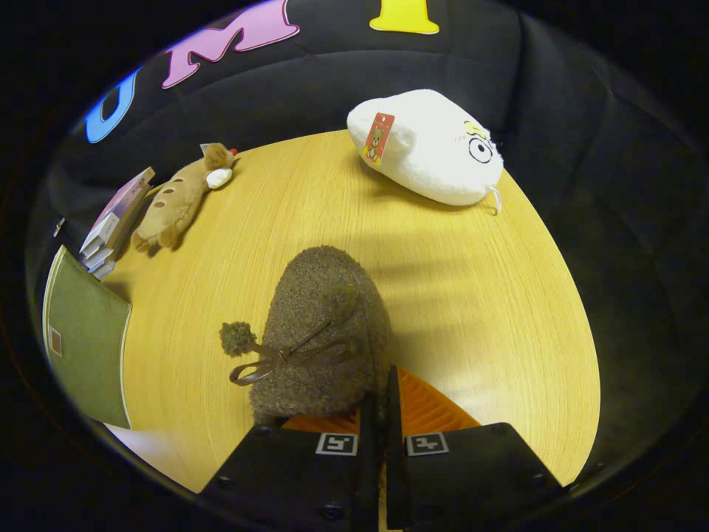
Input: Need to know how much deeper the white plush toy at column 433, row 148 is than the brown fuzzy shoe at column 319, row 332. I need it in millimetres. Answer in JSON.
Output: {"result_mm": 57}
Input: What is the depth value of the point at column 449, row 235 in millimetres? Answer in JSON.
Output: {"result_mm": 230}
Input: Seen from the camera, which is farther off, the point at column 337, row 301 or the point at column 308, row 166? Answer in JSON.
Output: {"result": "point at column 308, row 166"}
